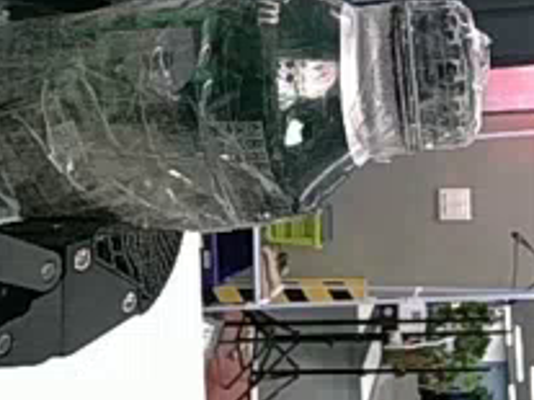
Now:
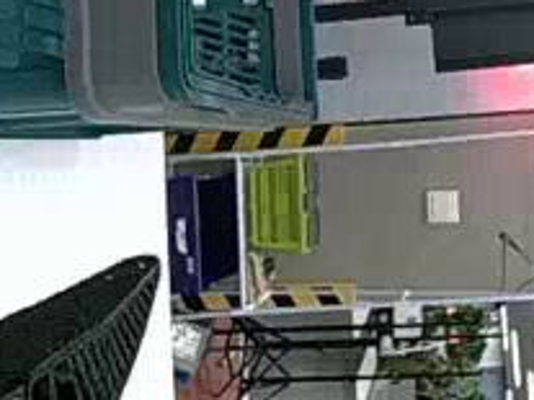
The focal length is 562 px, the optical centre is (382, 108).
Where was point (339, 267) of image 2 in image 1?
[351, 263]
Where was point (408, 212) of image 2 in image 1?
[421, 210]
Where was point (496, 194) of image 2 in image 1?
[508, 193]
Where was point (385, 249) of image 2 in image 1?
[397, 245]
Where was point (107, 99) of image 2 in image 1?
moved
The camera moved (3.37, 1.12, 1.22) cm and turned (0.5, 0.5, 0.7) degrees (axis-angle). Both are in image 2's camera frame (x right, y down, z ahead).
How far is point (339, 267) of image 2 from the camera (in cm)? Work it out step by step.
In image 1: (351, 263)
Lens distortion: small
Corrected for the turn = (351, 263) rotated by (-0.5, -0.5, -0.7) degrees = (348, 269)
Shift in x = 348 - 339 = 9 px, too small to triangulate
Depth ≈ 222.7 cm
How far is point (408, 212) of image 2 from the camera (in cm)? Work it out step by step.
In image 1: (421, 210)
Lens distortion: small
Corrected for the turn = (421, 210) rotated by (-0.5, -0.5, -0.7) degrees = (417, 215)
Shift in x = 417 - 408 = 9 px, too small to triangulate
Depth ≈ 222.0 cm
